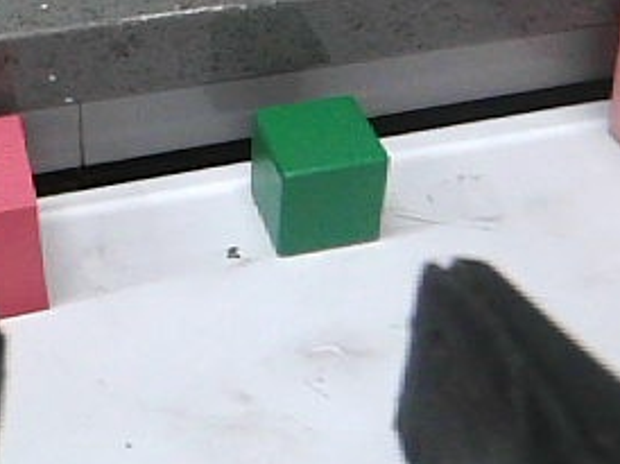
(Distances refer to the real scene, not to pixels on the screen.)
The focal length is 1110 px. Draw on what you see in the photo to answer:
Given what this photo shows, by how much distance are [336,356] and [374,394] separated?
0.076 feet

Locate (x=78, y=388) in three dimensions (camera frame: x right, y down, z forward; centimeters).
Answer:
(-9.1, 6.0, 44.0)

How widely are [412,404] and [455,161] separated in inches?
17.40

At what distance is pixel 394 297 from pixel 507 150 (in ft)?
0.390

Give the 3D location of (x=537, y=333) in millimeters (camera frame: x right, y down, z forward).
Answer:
(19, 8, 100)

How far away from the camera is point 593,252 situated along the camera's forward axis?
20.19 inches

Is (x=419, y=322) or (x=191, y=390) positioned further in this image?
(x=191, y=390)

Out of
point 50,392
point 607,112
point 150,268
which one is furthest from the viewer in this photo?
point 607,112

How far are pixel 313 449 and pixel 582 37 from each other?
259 mm

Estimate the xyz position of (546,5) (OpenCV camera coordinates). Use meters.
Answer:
(0.113, -0.108, 0.532)

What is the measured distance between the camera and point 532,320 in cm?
10.2

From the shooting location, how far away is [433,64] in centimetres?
54.1

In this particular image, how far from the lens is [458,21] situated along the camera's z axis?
52.3 centimetres

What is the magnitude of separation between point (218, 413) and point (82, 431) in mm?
51

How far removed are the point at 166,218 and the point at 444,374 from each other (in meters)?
0.409

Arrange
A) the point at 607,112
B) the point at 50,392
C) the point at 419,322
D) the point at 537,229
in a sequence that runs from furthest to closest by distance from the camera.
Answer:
1. the point at 607,112
2. the point at 537,229
3. the point at 50,392
4. the point at 419,322

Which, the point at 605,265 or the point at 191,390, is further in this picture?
the point at 605,265

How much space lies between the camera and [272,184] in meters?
0.482

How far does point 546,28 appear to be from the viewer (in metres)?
0.543

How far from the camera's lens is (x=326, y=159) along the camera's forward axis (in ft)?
1.551

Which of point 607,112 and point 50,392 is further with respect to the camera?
point 607,112

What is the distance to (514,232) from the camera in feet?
1.701

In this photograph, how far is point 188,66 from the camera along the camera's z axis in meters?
0.489
